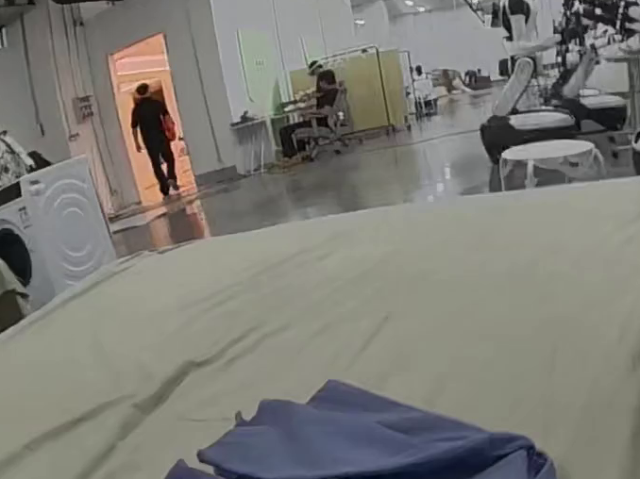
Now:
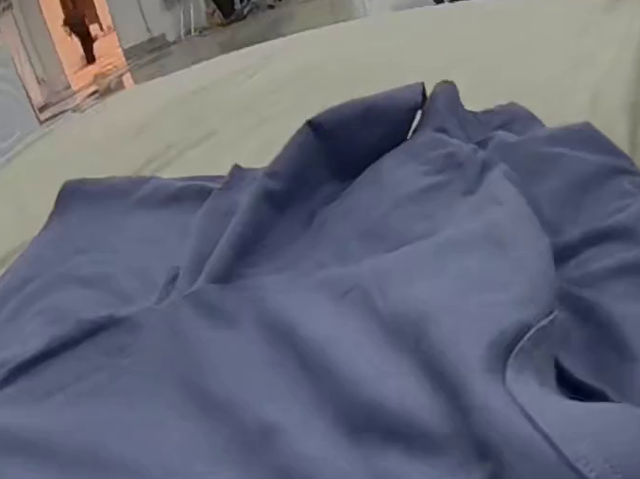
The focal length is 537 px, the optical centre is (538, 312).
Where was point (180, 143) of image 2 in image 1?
[260, 328]
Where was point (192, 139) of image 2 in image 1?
[271, 325]
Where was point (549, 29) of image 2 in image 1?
[593, 238]
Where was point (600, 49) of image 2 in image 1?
[637, 267]
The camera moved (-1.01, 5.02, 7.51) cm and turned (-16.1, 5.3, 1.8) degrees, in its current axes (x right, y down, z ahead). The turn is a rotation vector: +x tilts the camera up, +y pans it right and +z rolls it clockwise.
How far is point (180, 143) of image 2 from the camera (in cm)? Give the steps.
Same point in image 1: (260, 328)
Lens distortion: too large to triangulate
Estimated depth: about 48.6 cm
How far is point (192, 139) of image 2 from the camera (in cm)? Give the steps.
Same point in image 1: (271, 325)
Lens distortion: too large to triangulate
Estimated depth: about 48.6 cm
